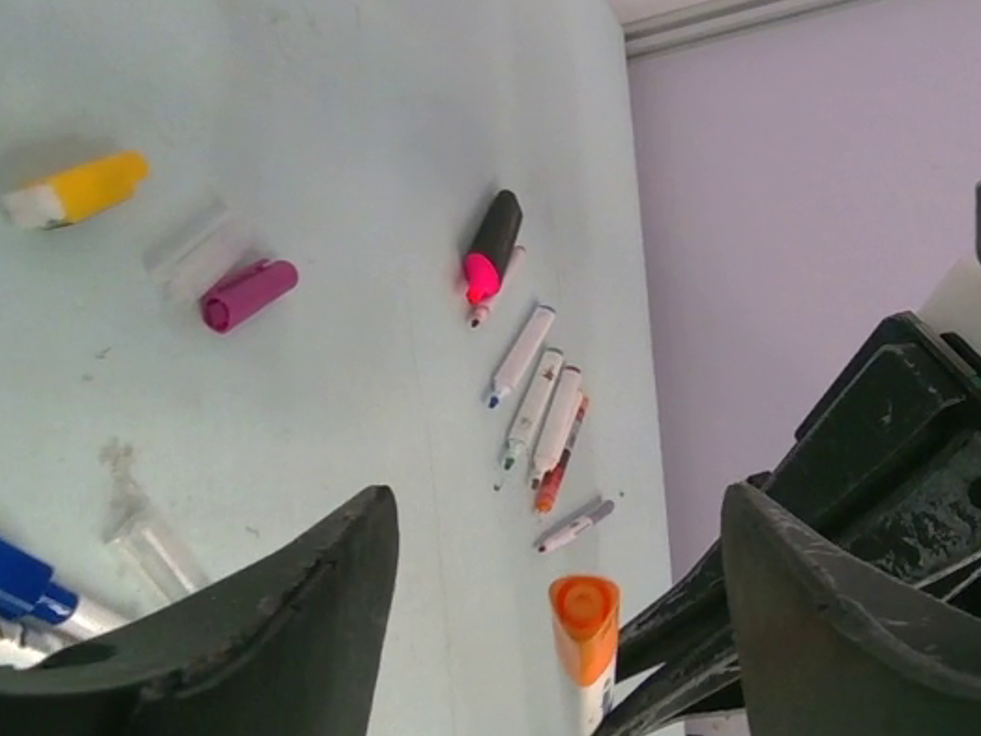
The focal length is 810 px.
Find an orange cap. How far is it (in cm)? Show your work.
Pixel: (586, 596)
Opposite edges: (555, 631), (616, 631)
Span in pixels = 616 - 555 = 61 px
Physical span: about 1.2 cm
Depth = focal length * physical span / span in pixels = 810 * 1.2 / 61 = 15.9 cm
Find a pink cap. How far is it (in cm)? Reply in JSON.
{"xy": [238, 296], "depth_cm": 25.9}
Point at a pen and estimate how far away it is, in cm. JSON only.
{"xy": [575, 527], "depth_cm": 52.6}
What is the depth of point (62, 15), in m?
0.219
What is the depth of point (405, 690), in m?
0.340
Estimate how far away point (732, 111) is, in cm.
82.1
